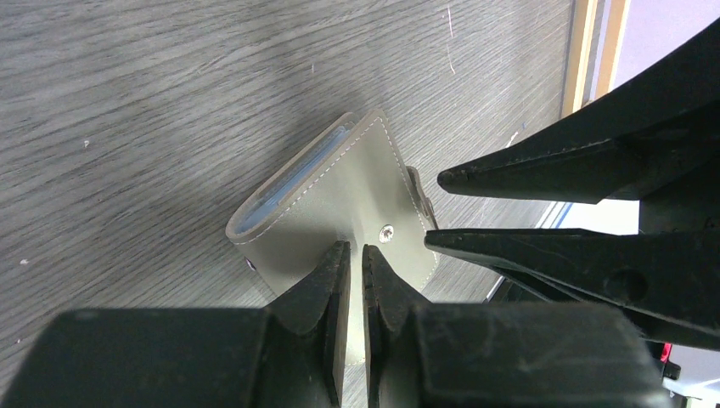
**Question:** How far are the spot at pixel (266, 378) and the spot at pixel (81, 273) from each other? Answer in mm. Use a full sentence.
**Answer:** The vector from the spot at pixel (266, 378) to the spot at pixel (81, 273) has a length of 91 mm.

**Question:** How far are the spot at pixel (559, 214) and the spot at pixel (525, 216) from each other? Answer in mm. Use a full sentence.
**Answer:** The vector from the spot at pixel (559, 214) to the spot at pixel (525, 216) has a length of 164 mm.

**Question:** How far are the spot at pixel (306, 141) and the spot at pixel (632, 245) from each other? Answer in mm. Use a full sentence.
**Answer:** The vector from the spot at pixel (306, 141) to the spot at pixel (632, 245) has a length of 112 mm.

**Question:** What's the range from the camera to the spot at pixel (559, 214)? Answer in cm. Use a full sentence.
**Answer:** The distance from the camera to the spot at pixel (559, 214) is 53.0 cm.

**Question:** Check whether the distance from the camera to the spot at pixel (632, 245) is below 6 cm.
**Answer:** nope

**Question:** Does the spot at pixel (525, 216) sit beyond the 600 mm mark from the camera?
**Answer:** nope

